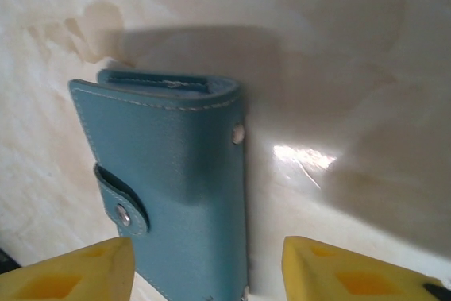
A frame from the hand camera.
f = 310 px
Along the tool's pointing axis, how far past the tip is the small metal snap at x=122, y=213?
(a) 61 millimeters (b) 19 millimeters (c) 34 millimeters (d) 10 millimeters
(c) 34 millimeters
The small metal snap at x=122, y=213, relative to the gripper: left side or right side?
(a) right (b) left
(b) left
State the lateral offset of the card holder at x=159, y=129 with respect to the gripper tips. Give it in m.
0.015 meters to the left
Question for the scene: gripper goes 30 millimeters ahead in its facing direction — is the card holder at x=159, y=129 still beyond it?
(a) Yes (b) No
(b) No
